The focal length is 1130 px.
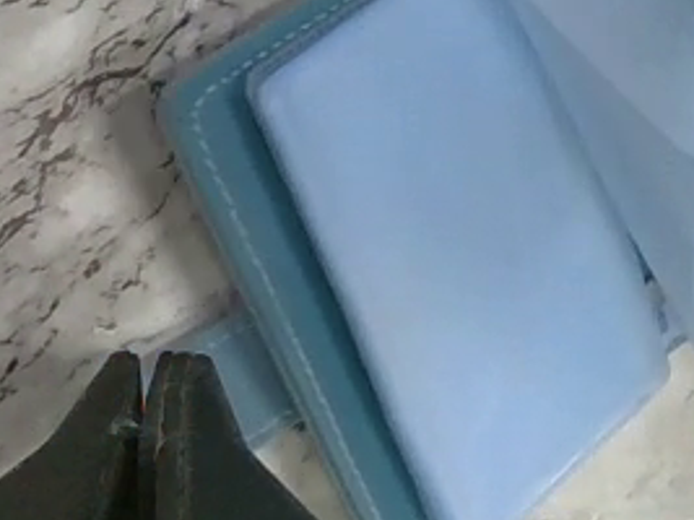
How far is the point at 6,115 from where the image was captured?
160 millimetres

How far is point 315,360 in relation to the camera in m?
0.175

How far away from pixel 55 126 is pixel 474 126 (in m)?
0.065

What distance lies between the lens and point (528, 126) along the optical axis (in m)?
0.184

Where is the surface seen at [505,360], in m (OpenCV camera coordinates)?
(0.025, 0.016, 0.188)

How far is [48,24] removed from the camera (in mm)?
160

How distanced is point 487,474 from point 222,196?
66 mm

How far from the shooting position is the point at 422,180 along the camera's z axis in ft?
0.578

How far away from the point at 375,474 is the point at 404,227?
4.1 centimetres

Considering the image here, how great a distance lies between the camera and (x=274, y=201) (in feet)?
0.552

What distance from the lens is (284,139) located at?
0.534ft

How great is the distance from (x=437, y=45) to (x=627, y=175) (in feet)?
0.133

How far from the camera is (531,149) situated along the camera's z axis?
18.5cm

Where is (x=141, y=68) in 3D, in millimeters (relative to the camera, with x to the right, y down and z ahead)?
(-32, -29, 169)

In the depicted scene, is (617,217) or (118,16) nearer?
(118,16)

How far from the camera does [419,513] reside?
190mm

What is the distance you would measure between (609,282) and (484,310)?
25mm

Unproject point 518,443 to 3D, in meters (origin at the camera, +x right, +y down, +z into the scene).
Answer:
(0.028, 0.030, 0.192)
